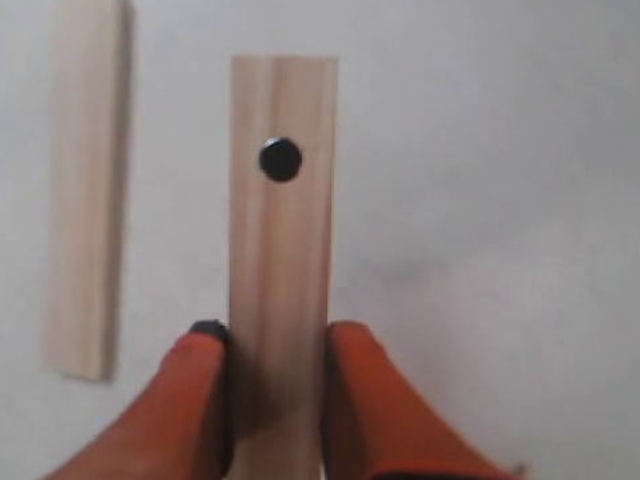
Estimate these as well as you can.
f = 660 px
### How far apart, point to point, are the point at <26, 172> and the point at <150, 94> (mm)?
44 millimeters

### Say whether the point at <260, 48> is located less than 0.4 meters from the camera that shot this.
yes

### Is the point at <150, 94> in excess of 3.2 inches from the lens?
yes

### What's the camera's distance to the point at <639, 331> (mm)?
180 millimeters

